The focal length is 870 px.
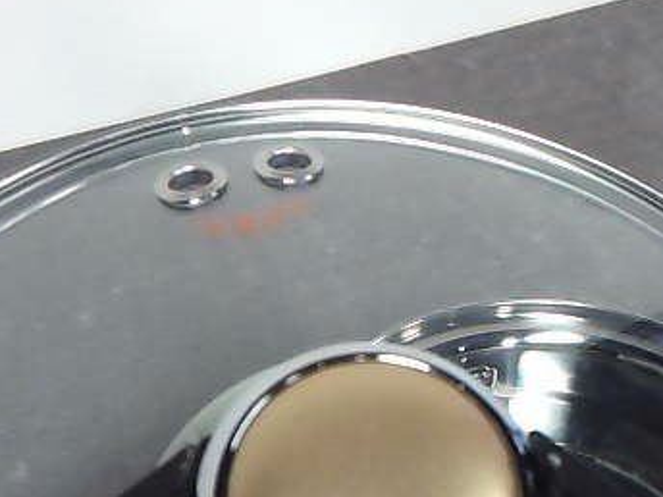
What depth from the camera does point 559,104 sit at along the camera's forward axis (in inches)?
30.46

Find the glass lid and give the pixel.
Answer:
(29, 345)

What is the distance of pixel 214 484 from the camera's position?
111mm

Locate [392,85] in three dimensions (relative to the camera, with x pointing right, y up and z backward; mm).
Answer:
(57, 152, -820)

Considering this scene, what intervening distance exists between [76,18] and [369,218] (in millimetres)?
584

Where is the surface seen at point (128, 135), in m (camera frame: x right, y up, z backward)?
(-0.047, 0.026, -0.207)

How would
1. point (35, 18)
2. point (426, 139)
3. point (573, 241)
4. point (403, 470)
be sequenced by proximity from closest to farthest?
point (403, 470)
point (573, 241)
point (426, 139)
point (35, 18)

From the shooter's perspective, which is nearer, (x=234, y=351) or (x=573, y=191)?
(x=234, y=351)

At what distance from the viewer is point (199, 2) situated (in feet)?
2.42

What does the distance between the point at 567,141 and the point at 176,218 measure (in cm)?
59.0

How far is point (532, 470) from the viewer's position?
11.5 centimetres

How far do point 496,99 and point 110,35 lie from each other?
335mm

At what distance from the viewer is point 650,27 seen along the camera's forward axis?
0.86 meters

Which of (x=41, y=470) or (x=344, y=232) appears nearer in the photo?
(x=41, y=470)

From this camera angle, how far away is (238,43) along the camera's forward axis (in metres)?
0.78

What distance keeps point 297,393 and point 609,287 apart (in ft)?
0.30

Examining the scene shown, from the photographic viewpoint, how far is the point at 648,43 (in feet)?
2.76

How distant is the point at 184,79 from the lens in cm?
77.9
